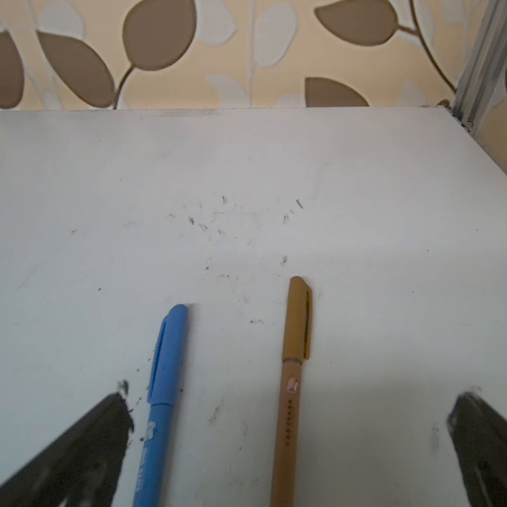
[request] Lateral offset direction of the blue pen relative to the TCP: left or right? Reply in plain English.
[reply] In the photo, the blue pen is found to the left of the gripper.
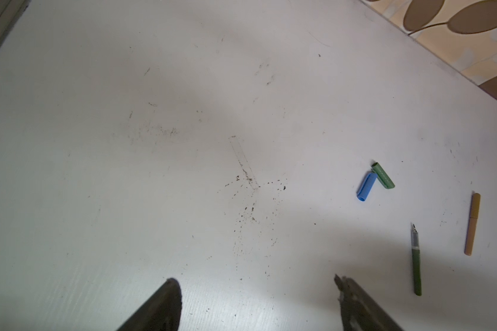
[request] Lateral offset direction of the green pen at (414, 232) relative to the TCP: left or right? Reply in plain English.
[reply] In the photo, the green pen at (414, 232) is found to the right of the gripper.
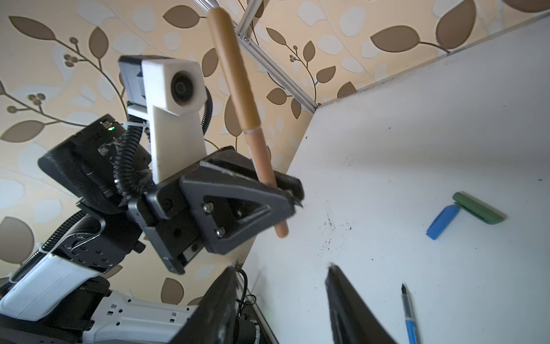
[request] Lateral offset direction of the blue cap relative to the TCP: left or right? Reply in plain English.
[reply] In the photo, the blue cap is found to the right of the gripper.
